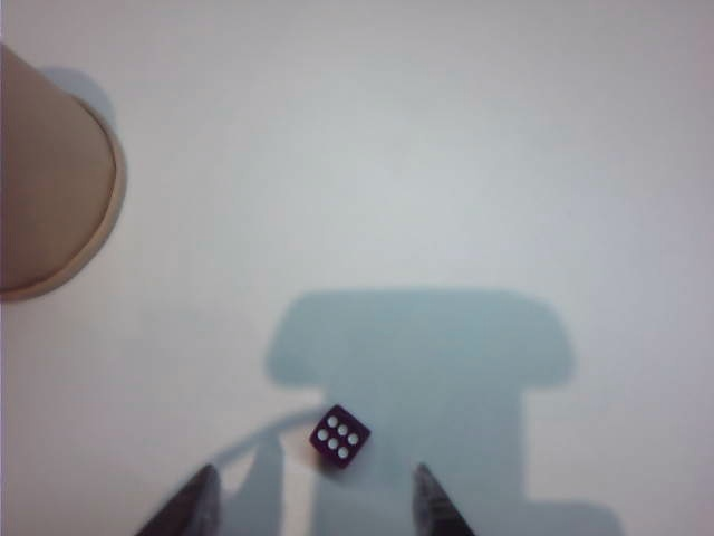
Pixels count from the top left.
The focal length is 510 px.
### Find the true width of the six-showing purple die. Give it in centimeters.
Maybe 1.2 cm.

### Distance of the six-showing purple die from the lens, in centimeters?
The depth is 12.7 cm.

